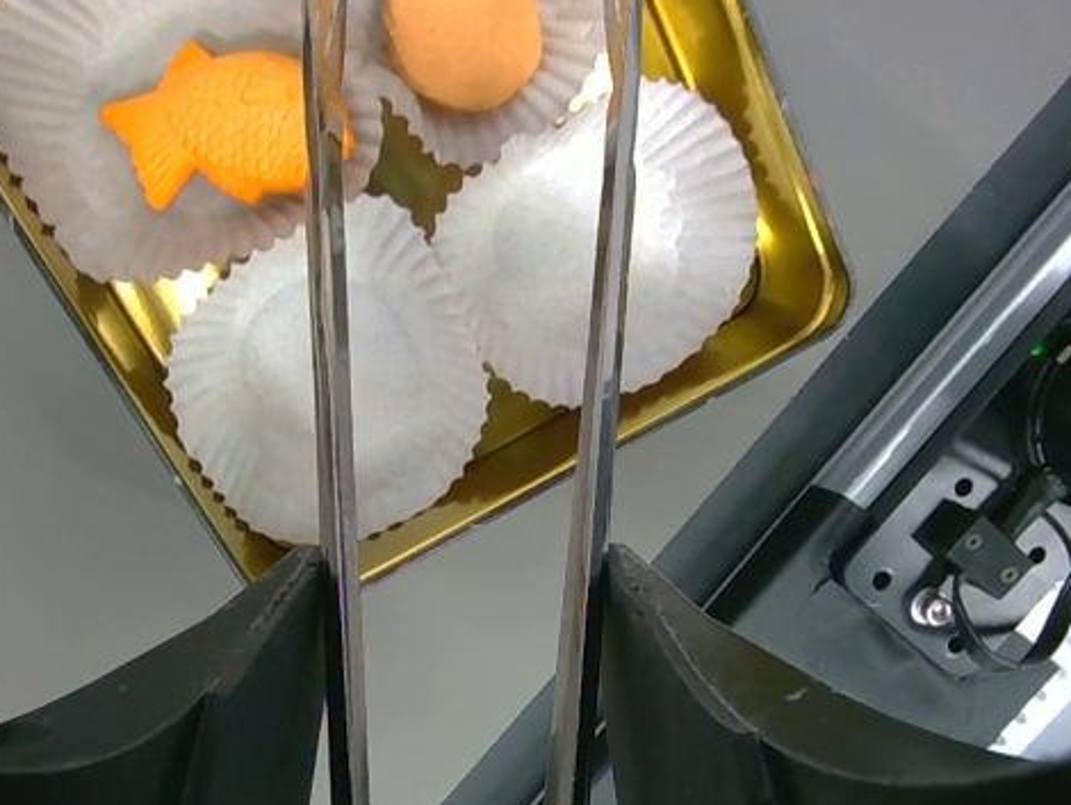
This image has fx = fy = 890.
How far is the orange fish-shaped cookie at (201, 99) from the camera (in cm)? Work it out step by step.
Real size ≈ 3.3 cm
Edges: (199, 44), (206, 178)
Size in the image = √((206 - 199)² + (178 - 44)²) = 134 px
Depth = focal length · real size / size in the image = 890 · 3.3 / 134 = 21.9 cm
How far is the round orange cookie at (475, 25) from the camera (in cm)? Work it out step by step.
Real size ≈ 4.0 cm
Edges: (386, 25), (541, 25)
Size in the image = 541 - 386 = 155 px
Depth = focal length · real size / size in the image = 890 · 4.0 / 155 = 23.0 cm
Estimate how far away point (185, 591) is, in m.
0.270
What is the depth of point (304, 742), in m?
0.125
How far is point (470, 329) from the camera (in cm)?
23.4
